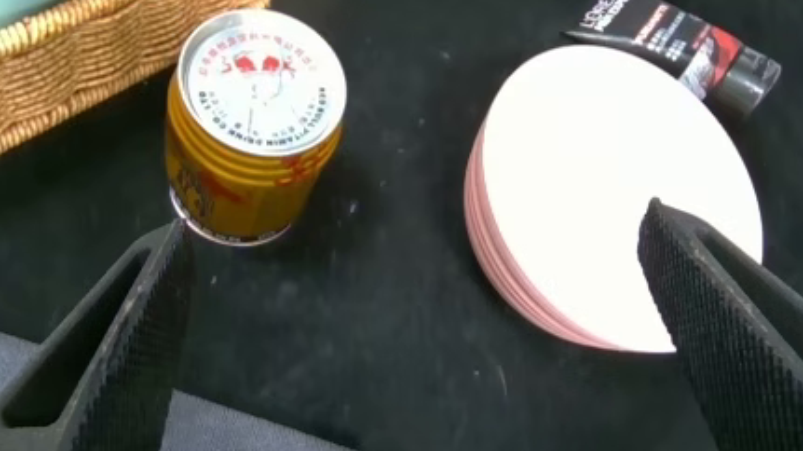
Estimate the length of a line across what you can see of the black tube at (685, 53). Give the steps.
Real size ≈ 12.0 cm
Edges: (589, 5), (765, 94)
Size in the image = sqrt((765 - 589)^2 + (94 - 5)^2) = 197 px
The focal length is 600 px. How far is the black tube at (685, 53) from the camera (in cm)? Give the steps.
Depth = focal length * real size / size in the image = 600 * 12.0 / 197 = 36.5 cm
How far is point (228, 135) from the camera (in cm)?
20.3
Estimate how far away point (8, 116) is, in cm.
24.5
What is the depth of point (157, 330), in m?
0.096
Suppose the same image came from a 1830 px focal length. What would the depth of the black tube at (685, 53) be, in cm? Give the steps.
Depth = focal length * real size / size in the image = 1830 * 12.0 / 197 = 111.5 cm
